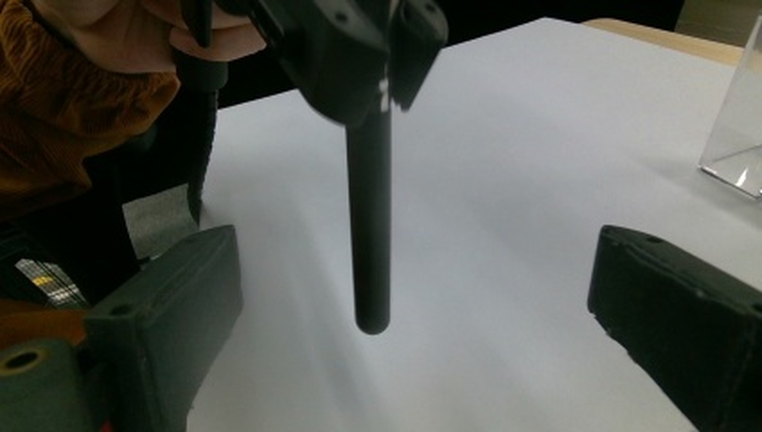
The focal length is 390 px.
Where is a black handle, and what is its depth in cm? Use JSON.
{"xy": [371, 224], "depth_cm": 10.7}
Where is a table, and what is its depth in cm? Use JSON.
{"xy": [644, 132], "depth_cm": 30.8}
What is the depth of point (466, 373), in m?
0.186
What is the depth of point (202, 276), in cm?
7.5
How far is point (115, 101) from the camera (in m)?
0.233
